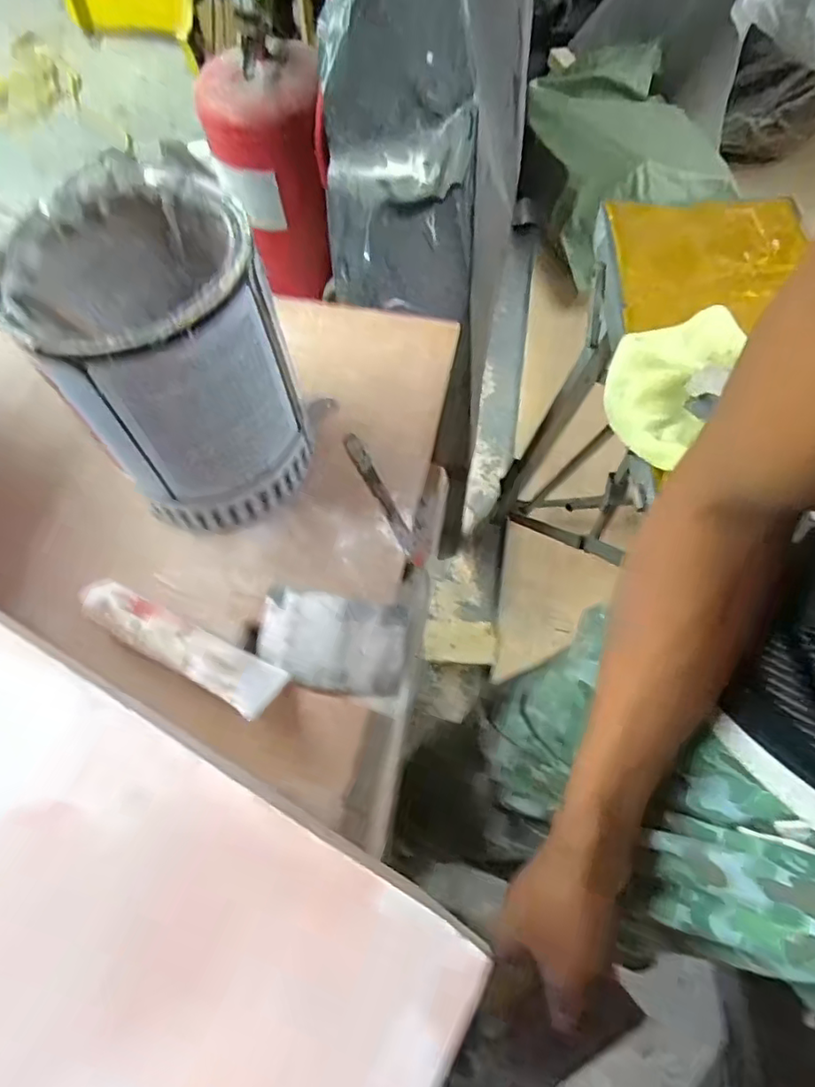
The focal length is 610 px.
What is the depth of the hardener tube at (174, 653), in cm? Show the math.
Edges: (88, 587), (273, 700)
Actual size ≈ 16.2 cm
Apparent size = sqrt((273 - 88)^2 + (700 - 587)^2) = 217 px
Distance from the camera = focal length * actual size / apparent size = 610 * 16.2 / 217 = 45.5 cm
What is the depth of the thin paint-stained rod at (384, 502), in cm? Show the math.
Edges: (349, 434), (416, 565)
Actual size ≈ 12.9 cm
Apparent size = sqrt((416 - 349)^2 + (565 - 434)^2) = 147 px
Distance from the camera = focal length * actual size / apparent size = 610 * 12.9 / 147 = 53.5 cm
